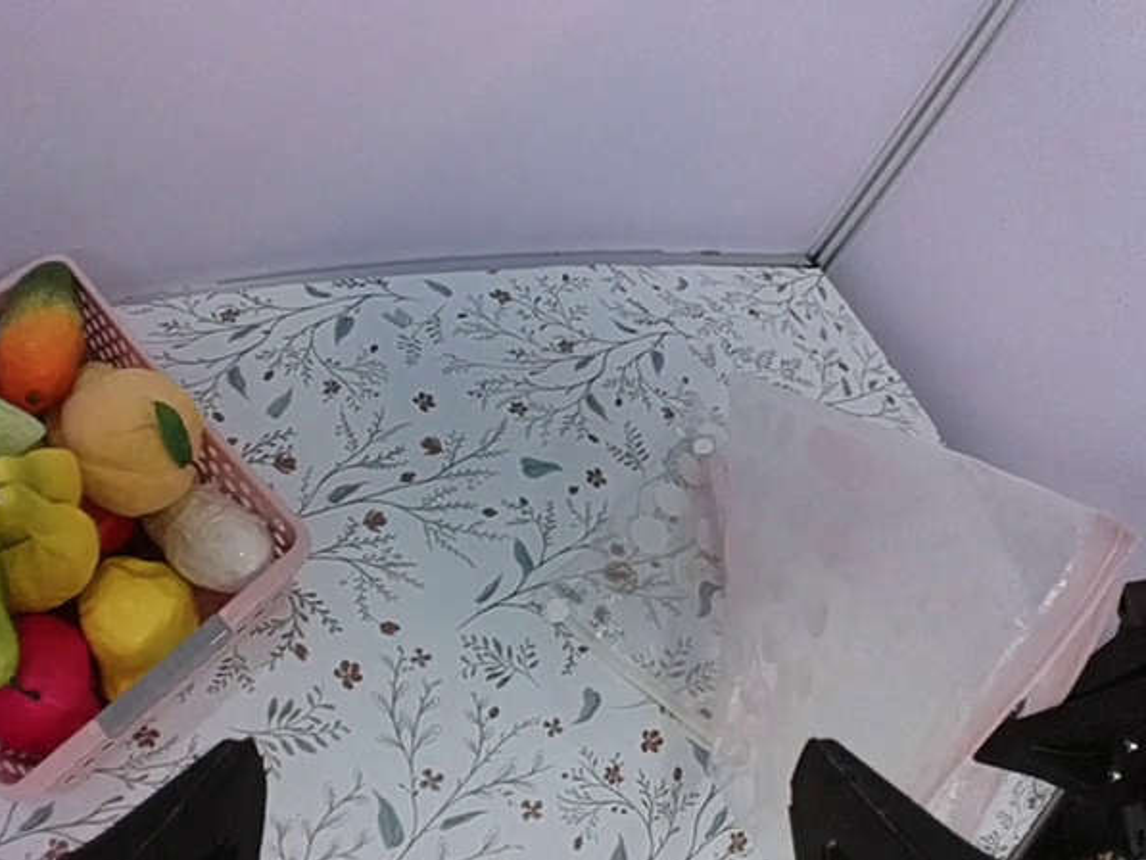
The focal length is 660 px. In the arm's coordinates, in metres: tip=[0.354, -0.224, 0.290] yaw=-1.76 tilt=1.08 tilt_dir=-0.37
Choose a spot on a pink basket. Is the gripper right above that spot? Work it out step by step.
Pink basket: pixel (18, 776)
Where the gripper would land: (365, 825)
Gap right in the image: about -0.176 m
Gap up in the image: about -0.012 m, ignoring height (the point only appears above the landing spot because of the viewpoint)
Image right, in the arm's axes = (cos(yaw), sin(yaw)) = (cos(-1.76), sin(-1.76)) = (-0.188, -0.982)
Image up, in the arm's axes = (-sin(yaw), cos(yaw)) = (0.982, -0.188)
Move = gap right * image right + gap up * image up = -0.176 * (-0.188, -0.982) + (-0.012) * (0.982, -0.188) = (0.021, 0.175) m
Goal = tip + move = (0.354, -0.224) + (0.021, 0.175) = (0.375, -0.049) m
Length of the move = sqrt(0.021^2 + 0.175^2) = 0.176 m
Lined up (within 0.02 m)? 0.176 >= 0.02, so no
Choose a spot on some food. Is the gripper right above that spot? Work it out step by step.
Food: pixel (214, 542)
Where the gripper would land: (365, 825)
Gap right in the image: about -0.099 m
Gap up in the image: about 0.128 m
Image right, in the arm's axes = (cos(yaw), sin(yaw)) = (cos(-1.76), sin(-1.76)) = (-0.188, -0.982)
Image up, in the arm's axes = (-sin(yaw), cos(yaw)) = (0.982, -0.188)
Move = gap right * image right + gap up * image up = -0.099 * (-0.188, -0.982) + 0.128 * (0.982, -0.188) = (0.144, 0.073) m
Goal = tip + move = (0.354, -0.224) + (0.144, 0.073) = (0.498, -0.151) m
Length of the move = sqrt(0.144^2 + 0.073^2) = 0.161 m
Lined up (within 0.02 m)? 0.161 >= 0.02, so no
